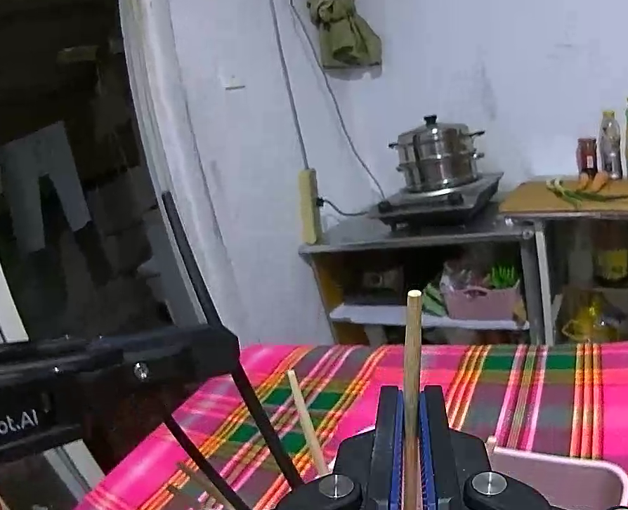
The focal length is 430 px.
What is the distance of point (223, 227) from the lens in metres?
1.197

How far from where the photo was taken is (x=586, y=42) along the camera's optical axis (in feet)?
3.430

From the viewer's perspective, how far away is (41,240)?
232.8 centimetres

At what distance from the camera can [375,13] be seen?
1.452 metres

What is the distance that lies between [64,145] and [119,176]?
565mm

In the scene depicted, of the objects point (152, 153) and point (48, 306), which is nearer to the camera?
point (152, 153)

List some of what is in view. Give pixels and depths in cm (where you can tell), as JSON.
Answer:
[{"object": "black handle", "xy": [204, 297]}, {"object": "wooden-handled utensil", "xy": [412, 340]}, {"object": "pink holder", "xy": [578, 480], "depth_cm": 14.9}]

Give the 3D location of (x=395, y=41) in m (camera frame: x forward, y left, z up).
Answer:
(1.449, -0.263, 0.795)

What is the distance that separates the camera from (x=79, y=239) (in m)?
2.630

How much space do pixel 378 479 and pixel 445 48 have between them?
1.546 m

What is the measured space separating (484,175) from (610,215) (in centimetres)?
52.1

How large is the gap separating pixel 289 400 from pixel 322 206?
94.9 centimetres

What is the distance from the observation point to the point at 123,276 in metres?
2.925

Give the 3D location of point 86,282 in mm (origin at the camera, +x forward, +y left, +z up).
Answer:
(2704, 1593, -154)

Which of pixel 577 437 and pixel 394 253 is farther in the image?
pixel 394 253

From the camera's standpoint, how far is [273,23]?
1299 millimetres

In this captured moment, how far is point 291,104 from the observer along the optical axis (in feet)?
4.479

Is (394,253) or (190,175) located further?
(394,253)
